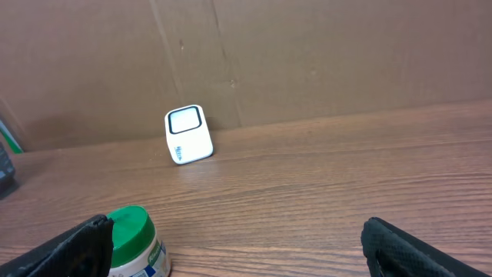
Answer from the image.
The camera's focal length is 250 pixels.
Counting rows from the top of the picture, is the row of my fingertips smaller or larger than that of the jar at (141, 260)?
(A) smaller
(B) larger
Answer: A
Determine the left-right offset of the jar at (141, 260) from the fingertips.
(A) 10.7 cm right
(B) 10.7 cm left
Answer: B
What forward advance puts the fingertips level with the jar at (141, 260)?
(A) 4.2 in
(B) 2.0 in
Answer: A
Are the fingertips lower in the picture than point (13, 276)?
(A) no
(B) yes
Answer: A
